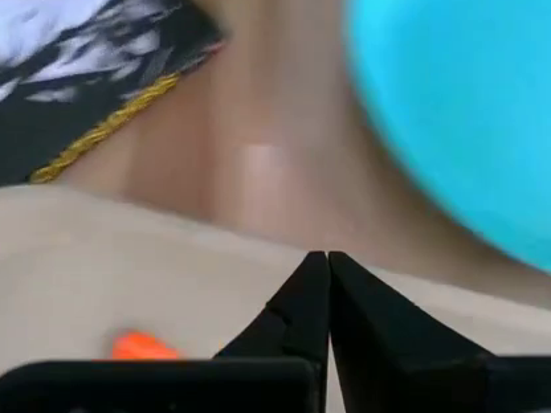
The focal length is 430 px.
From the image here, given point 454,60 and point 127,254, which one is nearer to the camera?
point 127,254

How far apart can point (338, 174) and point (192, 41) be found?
0.084 metres

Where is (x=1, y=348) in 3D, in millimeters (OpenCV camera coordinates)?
(-96, 50, 154)

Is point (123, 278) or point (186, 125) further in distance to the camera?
point (186, 125)

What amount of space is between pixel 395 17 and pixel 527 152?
0.284ft

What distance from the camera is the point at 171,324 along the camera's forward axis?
156 mm

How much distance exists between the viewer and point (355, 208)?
0.172 m

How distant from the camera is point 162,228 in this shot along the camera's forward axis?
0.533 ft

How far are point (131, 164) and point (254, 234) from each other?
0.058m

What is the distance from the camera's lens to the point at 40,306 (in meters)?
0.158

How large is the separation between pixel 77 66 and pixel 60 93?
1.3 centimetres

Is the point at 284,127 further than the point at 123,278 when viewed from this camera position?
Yes

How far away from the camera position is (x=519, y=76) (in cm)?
18.9

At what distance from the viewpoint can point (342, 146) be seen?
18.1cm

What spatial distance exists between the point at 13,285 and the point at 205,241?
7.1 cm

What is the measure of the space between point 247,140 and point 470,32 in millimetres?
119

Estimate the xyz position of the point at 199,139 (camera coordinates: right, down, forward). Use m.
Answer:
(-0.032, -0.028, 0.180)

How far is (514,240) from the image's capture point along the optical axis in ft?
0.537

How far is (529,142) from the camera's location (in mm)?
182

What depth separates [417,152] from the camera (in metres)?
0.178

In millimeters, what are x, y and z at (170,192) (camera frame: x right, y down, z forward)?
(-42, -6, 172)
